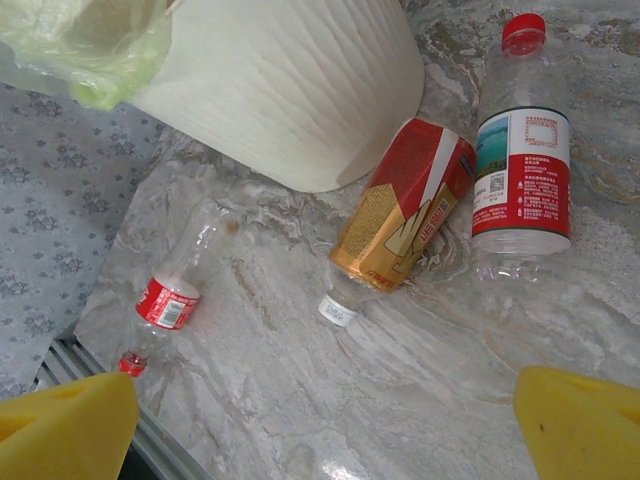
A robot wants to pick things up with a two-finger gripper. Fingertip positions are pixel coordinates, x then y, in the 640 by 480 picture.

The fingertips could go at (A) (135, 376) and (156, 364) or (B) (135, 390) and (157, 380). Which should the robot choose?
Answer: A

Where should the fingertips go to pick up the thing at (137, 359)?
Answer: [[137, 383], [155, 342]]

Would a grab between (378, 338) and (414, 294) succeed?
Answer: No

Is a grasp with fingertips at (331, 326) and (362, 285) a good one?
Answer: Yes

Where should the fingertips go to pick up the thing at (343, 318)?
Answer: [[331, 335], [366, 280]]

